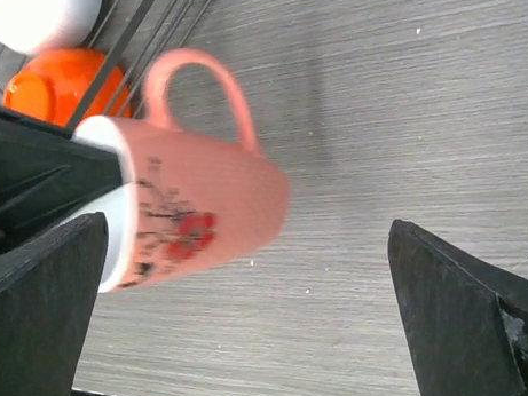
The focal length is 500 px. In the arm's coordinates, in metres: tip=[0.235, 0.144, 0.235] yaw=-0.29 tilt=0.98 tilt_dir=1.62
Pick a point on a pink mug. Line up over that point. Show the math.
Pink mug: pixel (195, 212)
Spot straight below the gripper: (389, 202)
Offset right in the image ≈ -0.054 m
Offset up in the image ≈ 0.000 m
Image right, in the arm's axes = (cos(yaw), sin(yaw)) = (cos(-0.29), sin(-0.29)) = (0.958, -0.286)
Image up, in the arm's axes = (-sin(yaw), cos(yaw)) = (0.286, 0.958)
Move = offset right × image right + offset up × image up = -0.054 × (0.958, -0.286) + 0.000 × (0.286, 0.958) = (-0.052, 0.015) m
Goal = tip + move = (0.235, 0.144) + (-0.052, 0.015) = (0.183, 0.159) m
Distance to move = √((-0.052)² + 0.015²) = 0.054 m
Already lined up (within 0.02 m)? 0.054 ≥ 0.02, so no
